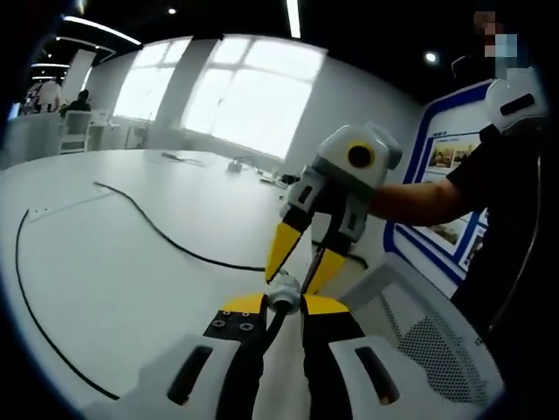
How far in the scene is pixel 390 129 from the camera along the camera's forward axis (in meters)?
2.055

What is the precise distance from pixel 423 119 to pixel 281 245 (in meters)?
2.741

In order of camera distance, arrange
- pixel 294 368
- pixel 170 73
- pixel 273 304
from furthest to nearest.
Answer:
1. pixel 170 73
2. pixel 294 368
3. pixel 273 304

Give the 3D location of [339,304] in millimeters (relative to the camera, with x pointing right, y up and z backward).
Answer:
(32, -52, -93)

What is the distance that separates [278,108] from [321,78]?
2.553 feet

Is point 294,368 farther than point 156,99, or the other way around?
point 156,99

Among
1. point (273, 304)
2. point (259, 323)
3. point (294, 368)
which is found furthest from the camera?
point (294, 368)

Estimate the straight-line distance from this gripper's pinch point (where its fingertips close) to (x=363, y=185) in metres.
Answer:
0.135

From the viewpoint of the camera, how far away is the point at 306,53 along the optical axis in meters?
1.961

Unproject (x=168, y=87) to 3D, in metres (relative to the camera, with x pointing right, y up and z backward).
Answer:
(-2.015, 2.175, -2.233)

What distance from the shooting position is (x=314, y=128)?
2.245 m

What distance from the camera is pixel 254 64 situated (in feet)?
6.853

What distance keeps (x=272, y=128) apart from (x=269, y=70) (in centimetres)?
93.4

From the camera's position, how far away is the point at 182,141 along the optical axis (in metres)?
2.478

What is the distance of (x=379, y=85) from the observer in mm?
1914

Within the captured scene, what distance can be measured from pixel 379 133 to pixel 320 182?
0.093 meters

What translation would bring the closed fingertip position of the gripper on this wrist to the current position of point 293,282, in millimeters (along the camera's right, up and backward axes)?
(4, 7, -14)

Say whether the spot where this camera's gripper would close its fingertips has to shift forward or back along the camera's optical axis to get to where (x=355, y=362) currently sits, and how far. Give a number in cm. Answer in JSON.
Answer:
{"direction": "back", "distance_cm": 7.2}

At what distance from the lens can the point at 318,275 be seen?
0.135 meters

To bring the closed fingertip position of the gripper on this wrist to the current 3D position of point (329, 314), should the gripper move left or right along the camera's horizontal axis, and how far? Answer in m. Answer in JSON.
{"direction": "right", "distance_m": 0.020}

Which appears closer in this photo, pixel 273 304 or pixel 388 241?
pixel 273 304

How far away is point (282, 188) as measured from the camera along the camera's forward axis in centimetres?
130.2

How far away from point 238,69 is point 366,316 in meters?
3.099

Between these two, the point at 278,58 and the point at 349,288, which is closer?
the point at 349,288

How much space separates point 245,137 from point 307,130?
33.36 inches

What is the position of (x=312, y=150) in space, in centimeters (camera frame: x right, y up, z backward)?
(38.6, 81.6, -232.7)

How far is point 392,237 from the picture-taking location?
79.53 inches
